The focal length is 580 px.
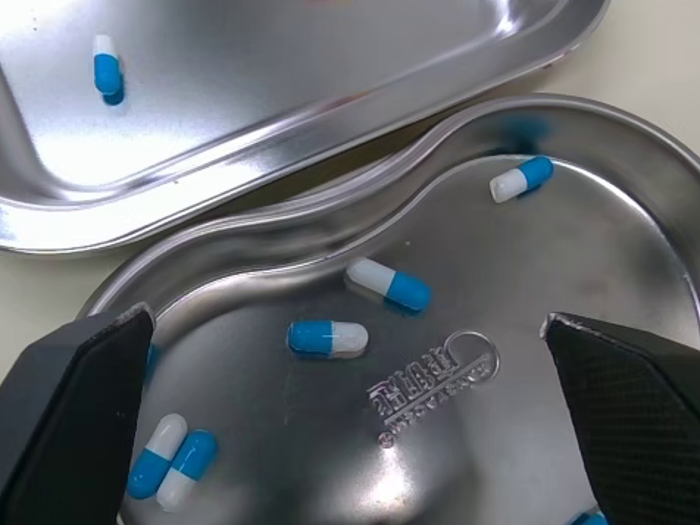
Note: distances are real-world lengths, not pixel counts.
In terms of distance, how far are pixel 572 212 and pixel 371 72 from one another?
7.5 cm

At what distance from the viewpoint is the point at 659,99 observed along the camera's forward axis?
0.188 meters

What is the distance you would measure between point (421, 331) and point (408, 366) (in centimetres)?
1.0

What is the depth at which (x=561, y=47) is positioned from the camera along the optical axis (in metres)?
0.168

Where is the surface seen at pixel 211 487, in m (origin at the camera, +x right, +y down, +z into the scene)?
(-0.033, 0.054, 0.134)

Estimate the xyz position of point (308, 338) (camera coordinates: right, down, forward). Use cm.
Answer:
(-1.1, 2.0, 14.6)

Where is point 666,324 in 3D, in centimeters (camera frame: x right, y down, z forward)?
(8.6, 1.7, 16.1)

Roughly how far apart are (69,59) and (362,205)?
0.347 ft

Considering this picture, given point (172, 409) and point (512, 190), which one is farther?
point (512, 190)

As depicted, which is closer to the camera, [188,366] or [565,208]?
[188,366]

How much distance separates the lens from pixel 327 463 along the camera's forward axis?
0.140 meters

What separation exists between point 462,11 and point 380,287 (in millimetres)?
103

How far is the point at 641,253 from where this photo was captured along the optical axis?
16.8 centimetres

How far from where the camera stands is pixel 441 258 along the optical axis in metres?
0.163

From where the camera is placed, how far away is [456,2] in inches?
7.77

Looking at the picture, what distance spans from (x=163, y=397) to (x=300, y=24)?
0.125 m

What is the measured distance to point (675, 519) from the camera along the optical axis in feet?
0.229

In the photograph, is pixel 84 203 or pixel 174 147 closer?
pixel 84 203

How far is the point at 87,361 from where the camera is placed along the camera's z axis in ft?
0.232

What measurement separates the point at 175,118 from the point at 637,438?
146mm

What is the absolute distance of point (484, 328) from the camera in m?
0.158

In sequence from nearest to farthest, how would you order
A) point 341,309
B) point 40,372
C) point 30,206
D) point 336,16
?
point 40,372 → point 30,206 → point 341,309 → point 336,16

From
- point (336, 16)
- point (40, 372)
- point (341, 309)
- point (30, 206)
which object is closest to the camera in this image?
point (40, 372)
